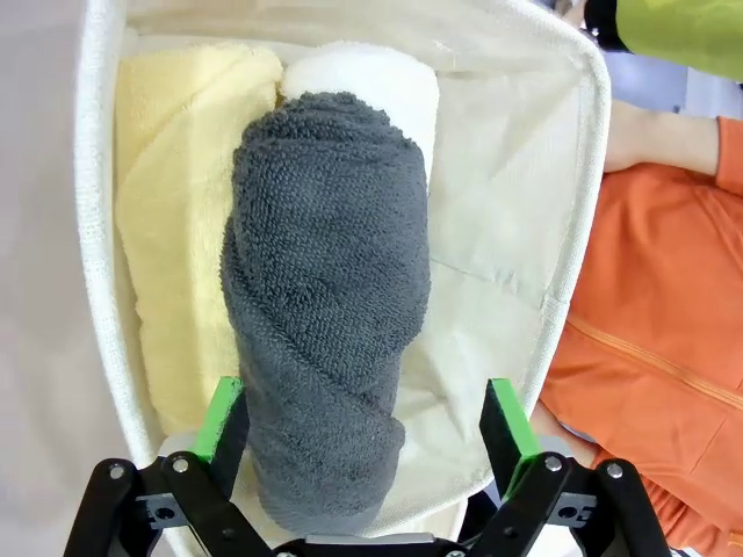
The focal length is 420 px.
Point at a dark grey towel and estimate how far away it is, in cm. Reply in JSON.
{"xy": [326, 281], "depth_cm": 13.8}
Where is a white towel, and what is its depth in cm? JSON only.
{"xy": [396, 84], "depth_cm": 18.1}
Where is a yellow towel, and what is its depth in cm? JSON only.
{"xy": [187, 103], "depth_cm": 14.5}
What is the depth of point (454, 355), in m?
0.299
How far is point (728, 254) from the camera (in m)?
0.319
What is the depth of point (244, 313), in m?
0.151
